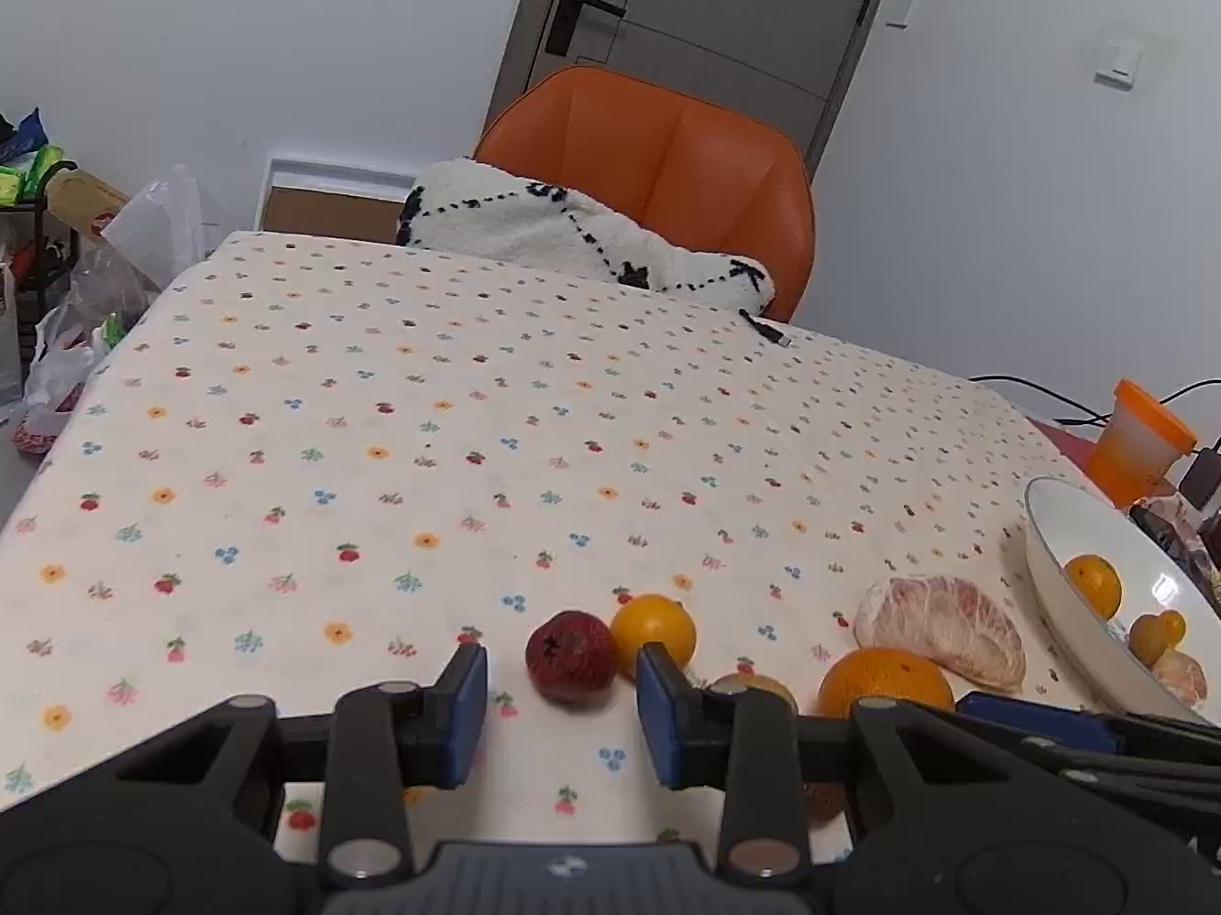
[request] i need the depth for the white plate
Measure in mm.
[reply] 341
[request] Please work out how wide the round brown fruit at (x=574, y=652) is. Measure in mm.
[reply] 24
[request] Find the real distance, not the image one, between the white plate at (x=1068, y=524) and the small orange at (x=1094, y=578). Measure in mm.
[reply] 84
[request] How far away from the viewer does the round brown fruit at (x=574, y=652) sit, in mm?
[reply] 172
